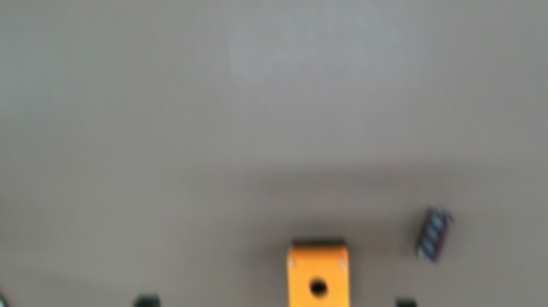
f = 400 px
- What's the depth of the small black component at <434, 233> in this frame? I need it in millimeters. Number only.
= 499
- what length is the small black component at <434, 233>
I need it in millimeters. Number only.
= 66
